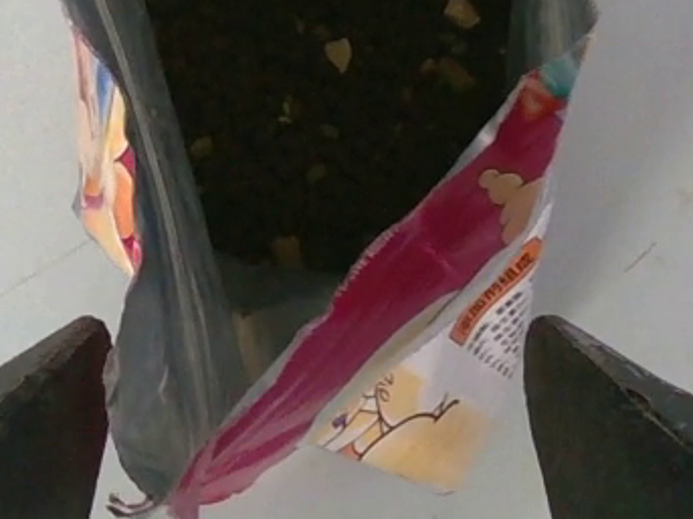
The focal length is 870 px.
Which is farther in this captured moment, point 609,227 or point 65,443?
point 609,227

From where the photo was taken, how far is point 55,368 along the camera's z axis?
0.120 metres

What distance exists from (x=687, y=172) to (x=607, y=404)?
43.2 cm

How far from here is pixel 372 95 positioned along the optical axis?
0.351m

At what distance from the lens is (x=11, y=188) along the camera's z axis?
1.309ft

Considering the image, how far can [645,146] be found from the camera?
0.494 meters

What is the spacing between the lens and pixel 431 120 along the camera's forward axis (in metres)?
0.357

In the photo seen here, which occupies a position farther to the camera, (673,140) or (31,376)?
(673,140)

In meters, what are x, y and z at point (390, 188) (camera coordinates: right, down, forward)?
(0.017, -0.028, 0.345)

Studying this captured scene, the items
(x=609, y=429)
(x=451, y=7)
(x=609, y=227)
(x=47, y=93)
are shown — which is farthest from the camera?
(x=609, y=227)

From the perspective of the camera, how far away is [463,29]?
36.4 cm

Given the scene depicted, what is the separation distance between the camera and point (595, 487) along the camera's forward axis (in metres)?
0.114

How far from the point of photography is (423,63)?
36.0 centimetres

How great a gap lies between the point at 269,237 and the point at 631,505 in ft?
0.741

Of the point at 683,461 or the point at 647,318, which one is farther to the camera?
the point at 647,318

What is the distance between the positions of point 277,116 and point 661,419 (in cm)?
24.8

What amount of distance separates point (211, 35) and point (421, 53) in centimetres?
9.2

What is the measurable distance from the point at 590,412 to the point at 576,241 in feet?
1.246

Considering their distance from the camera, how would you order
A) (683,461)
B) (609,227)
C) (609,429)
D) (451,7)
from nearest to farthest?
(683,461) → (609,429) → (451,7) → (609,227)

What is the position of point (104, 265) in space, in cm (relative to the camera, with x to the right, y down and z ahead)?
(-11.5, 0.3, 41.1)

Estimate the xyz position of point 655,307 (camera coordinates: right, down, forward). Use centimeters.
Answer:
(17.3, 2.7, 49.4)

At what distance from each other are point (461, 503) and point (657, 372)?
135 millimetres

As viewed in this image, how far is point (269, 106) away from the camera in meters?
0.326
